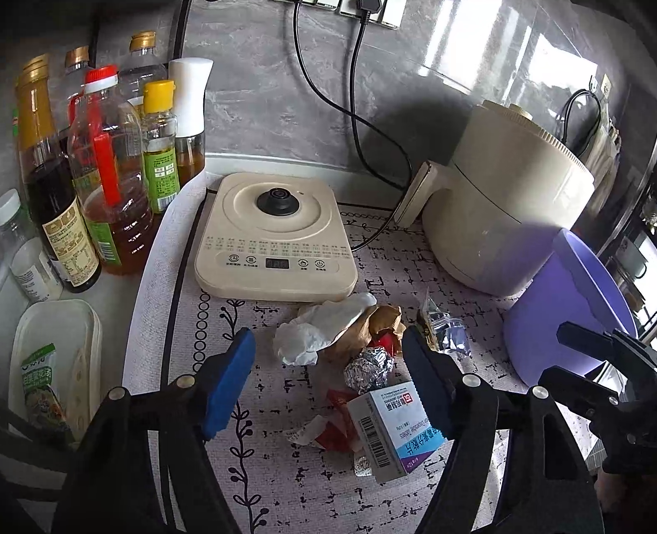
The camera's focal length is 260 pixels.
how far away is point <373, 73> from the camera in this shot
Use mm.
About 295 millimetres.

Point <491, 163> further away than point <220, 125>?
No.

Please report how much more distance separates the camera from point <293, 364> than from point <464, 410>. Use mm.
About 122 millimetres.

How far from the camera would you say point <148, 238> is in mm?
About 228 millimetres.

